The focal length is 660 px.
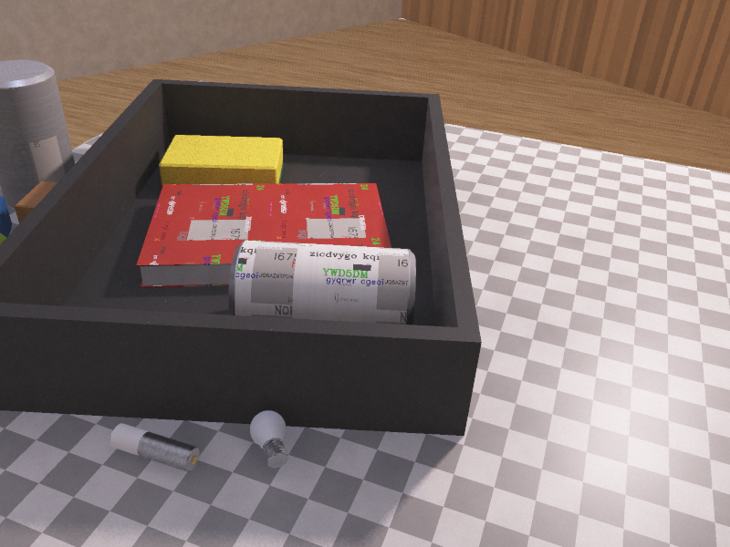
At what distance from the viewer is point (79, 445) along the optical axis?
0.39 meters

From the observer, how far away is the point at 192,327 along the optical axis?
364 millimetres

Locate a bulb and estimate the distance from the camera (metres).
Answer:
(270,437), 0.377 metres

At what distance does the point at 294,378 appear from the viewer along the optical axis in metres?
0.38

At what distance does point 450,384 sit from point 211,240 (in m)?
0.25

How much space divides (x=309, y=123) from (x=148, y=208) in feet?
0.64

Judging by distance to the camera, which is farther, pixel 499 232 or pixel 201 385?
pixel 499 232

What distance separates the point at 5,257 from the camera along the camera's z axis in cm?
41.1

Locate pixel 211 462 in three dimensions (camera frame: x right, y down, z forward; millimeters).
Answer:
(-88, 109, 381)

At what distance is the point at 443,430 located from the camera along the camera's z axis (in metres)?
0.40

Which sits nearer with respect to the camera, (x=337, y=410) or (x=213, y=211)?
(x=337, y=410)

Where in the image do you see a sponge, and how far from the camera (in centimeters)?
[222, 160], 63.3 centimeters

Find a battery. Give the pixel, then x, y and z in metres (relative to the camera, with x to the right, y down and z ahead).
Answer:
(154, 447), at (-0.118, 0.098, 0.372)

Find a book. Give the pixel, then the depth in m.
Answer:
(251, 211), 0.574 m

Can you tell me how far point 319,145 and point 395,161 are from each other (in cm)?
8.4

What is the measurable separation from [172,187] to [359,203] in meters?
0.17

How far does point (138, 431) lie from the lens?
379 millimetres

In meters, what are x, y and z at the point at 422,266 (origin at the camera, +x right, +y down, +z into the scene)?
(0.048, -0.006, 0.553)

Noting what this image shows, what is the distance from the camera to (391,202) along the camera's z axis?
2.109 feet

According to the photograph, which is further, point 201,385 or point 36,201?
point 36,201

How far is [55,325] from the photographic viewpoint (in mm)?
367
